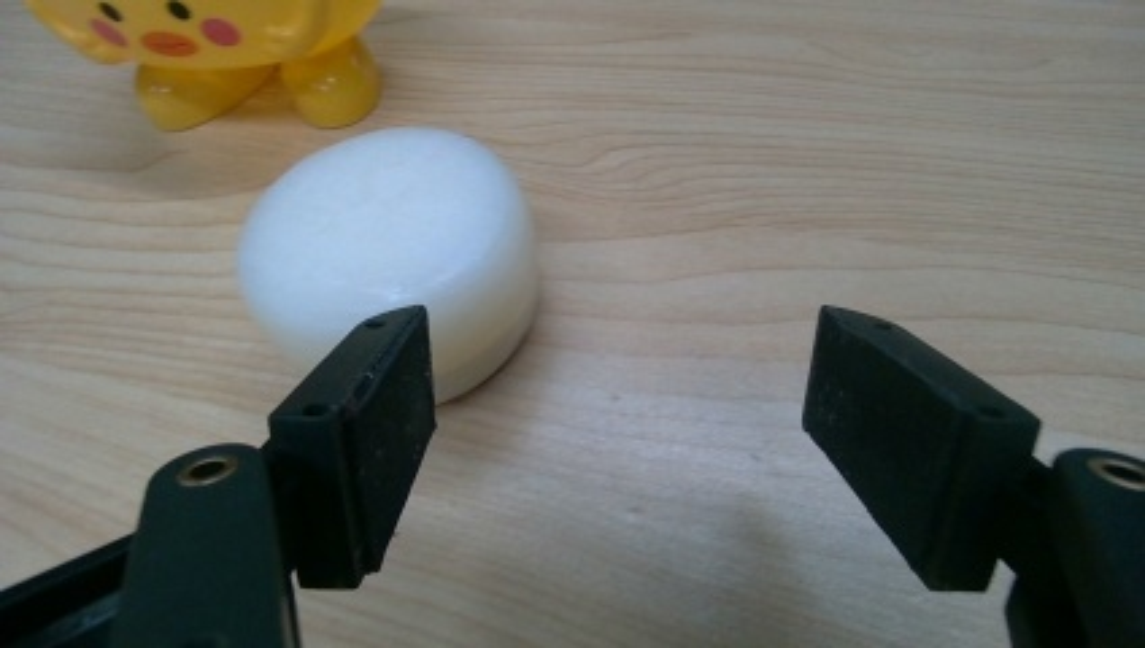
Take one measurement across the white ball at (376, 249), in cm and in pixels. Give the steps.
Physical size ≈ 6.4 cm
Opposite edges: (249, 218), (535, 288)
Apparent size = √((535 − 249)² + (288 − 218)²) = 294 px
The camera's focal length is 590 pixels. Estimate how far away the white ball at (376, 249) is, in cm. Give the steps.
Distance = focal length × physical size / apparent size = 590 × 6.4 / 294 = 12.8 cm
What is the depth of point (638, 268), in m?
0.159
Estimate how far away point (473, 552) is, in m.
0.120
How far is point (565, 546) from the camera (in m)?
0.120
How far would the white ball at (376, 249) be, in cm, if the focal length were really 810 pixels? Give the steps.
Distance = focal length × physical size / apparent size = 810 × 6.4 / 294 = 17.6 cm
